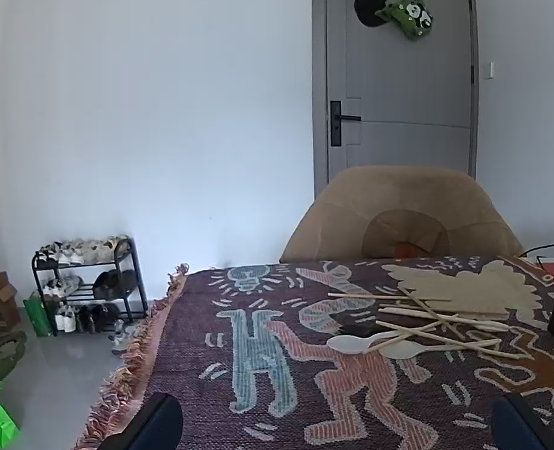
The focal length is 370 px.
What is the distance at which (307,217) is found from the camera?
887mm

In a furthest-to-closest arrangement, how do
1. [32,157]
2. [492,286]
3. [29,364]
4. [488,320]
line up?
[32,157] > [29,364] > [492,286] > [488,320]

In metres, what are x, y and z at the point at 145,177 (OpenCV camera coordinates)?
(-0.705, -0.270, 1.884)

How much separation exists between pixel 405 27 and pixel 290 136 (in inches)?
31.68

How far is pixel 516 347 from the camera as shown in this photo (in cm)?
36.7

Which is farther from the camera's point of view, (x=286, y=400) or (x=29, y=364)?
(x=29, y=364)

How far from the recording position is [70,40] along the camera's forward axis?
5.509ft

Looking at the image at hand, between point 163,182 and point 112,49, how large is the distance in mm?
816

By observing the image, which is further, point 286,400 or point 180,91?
point 180,91

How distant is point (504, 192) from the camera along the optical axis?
58.87 inches

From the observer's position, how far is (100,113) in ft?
5.89

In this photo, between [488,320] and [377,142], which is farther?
[377,142]

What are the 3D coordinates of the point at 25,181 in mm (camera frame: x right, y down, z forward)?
(-1568, -338, 1893)

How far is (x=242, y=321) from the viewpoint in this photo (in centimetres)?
50.1

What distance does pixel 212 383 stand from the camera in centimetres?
36.9

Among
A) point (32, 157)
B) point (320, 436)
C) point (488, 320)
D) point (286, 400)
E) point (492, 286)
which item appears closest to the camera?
point (320, 436)

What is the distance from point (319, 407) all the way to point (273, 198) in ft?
5.28

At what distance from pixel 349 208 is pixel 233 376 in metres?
0.58

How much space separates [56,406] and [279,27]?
2041mm

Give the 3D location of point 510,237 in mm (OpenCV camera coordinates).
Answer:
(540, 11, 737)

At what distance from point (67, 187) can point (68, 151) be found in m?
0.21

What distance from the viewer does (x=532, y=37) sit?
1126 mm

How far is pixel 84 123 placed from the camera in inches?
71.27
